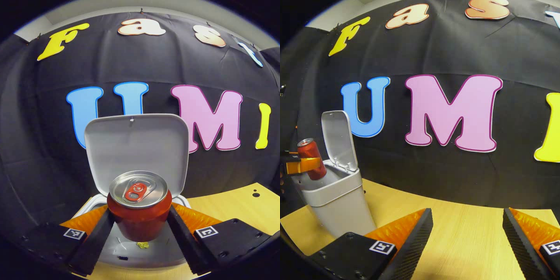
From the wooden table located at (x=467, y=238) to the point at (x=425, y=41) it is 32.7 in.
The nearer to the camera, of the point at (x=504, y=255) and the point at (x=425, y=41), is the point at (x=504, y=255).
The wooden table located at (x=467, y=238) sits 15.0 in from the camera.
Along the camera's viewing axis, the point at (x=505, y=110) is 16.3 in out.
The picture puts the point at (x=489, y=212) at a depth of 20.4 in.
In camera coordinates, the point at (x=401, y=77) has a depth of 21.2 in.
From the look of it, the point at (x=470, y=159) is 20.2 in from the camera.
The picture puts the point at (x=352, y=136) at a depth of 29.4 in.
